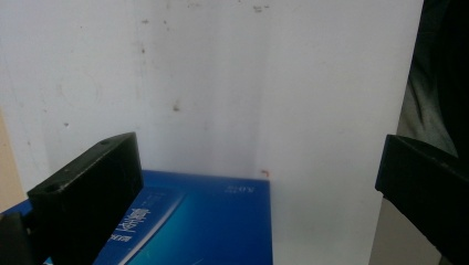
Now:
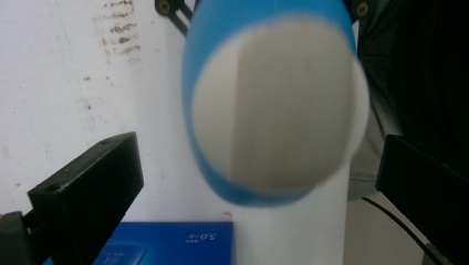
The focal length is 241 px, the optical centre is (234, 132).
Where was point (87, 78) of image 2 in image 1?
[145, 22]
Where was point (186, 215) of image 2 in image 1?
[223, 170]
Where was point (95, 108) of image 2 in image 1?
[149, 52]
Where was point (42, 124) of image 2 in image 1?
[96, 65]
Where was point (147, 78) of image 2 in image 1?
[204, 25]
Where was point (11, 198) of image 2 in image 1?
[58, 137]
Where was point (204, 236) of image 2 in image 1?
[242, 189]
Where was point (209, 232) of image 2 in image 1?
[247, 185]
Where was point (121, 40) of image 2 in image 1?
out of view
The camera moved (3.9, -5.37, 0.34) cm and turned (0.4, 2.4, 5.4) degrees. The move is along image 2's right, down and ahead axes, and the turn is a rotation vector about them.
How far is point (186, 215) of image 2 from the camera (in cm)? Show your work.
Match in image 1: (223, 170)
Lens distortion: small
With the camera's turn undone = (223, 170) rotated by (-0.4, -2.4, -5.4) degrees = (217, 173)
Shift in y = 173 - 215 = -42 px
Pixels from centre = 173 - 132 = 41 px
Depth = (focal length · move down - pixels from centre · move ahead) / shift = (241 · (-5.37) - 41 · 0.34) / (-42) = (-1294.17 - 13.94) / (-42) = -1308.11 / (-42) = 31.1 cm
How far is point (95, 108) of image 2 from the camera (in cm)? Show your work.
Match in image 1: (149, 52)
Lens distortion: small
With the camera's turn undone = (149, 52) rotated by (-0.4, -2.4, -5.4) degrees = (130, 62)
Shift in y = 62 - 108 = -46 px
Pixels from centre = 62 - 132 = -70 px
Depth = (focal length · move down - pixels from centre · move ahead) / shift = (241 · (-5.37) - (-70) · 0.34) / (-46) = (-1294.17 - (-23.8)) / (-46) = -1270.37 / (-46) = 27.6 cm
